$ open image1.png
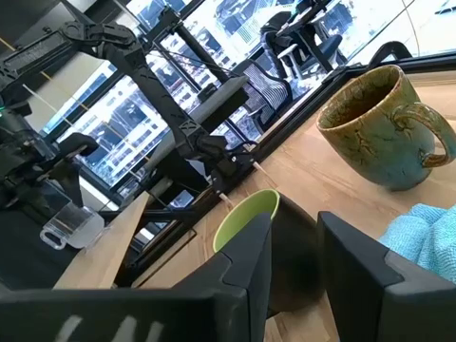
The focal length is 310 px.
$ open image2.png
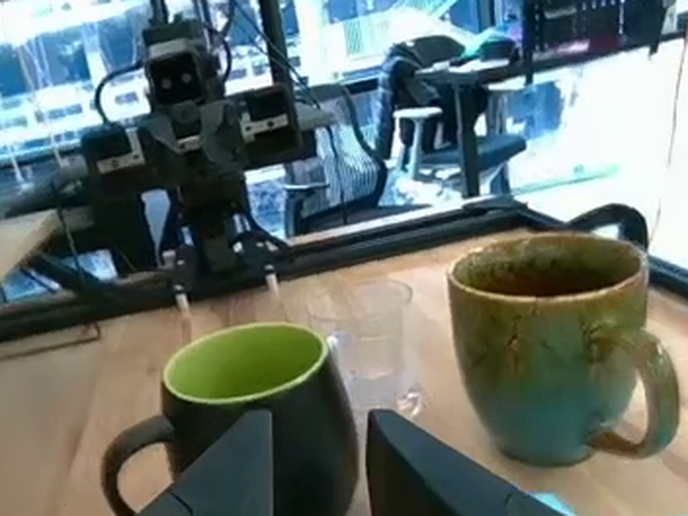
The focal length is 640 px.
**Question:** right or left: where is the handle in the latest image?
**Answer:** Left.

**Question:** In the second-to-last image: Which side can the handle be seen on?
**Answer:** Right.

